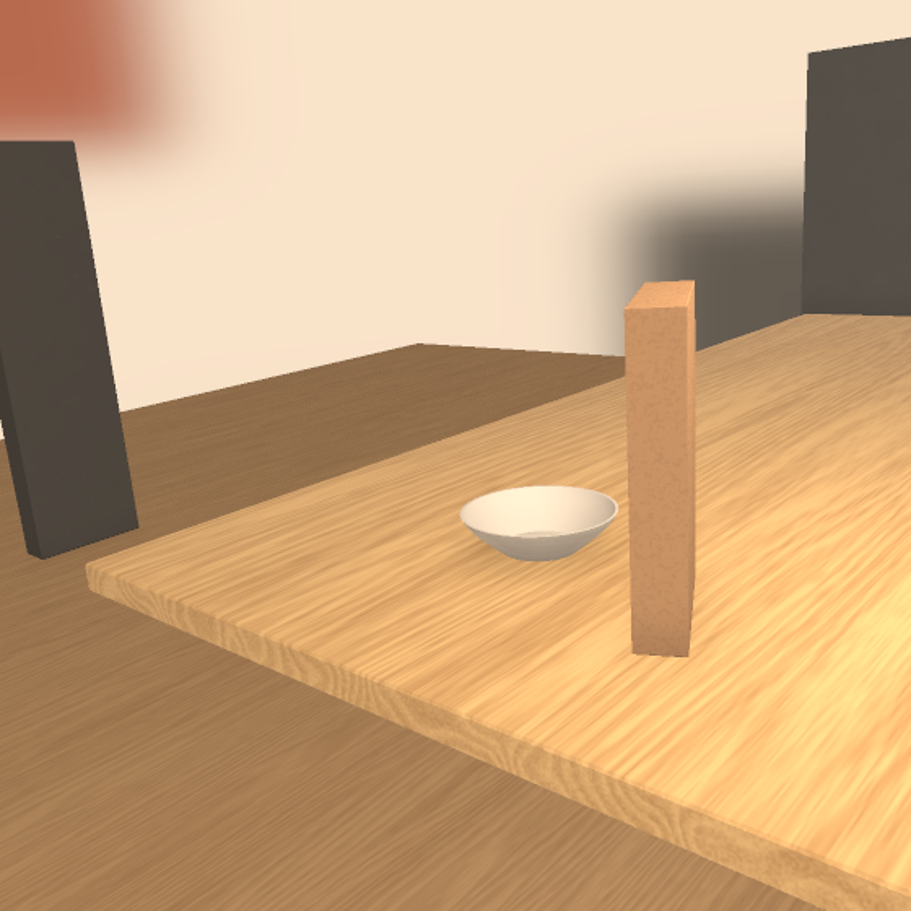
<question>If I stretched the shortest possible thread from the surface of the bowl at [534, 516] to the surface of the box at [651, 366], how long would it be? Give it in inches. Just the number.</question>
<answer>1.5</answer>
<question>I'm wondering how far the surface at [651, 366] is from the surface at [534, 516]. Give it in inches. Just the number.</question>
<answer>13.2</answer>
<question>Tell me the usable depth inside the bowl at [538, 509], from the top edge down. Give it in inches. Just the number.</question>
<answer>1.3</answer>
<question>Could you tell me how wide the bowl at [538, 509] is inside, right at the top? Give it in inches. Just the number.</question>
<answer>5.4</answer>
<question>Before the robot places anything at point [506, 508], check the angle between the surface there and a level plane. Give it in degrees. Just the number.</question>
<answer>46</answer>
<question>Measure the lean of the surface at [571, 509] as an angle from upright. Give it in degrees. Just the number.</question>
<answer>46</answer>
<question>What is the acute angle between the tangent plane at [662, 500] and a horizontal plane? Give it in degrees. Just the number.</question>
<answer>90</answer>
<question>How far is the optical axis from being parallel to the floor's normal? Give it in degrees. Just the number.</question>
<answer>75</answer>
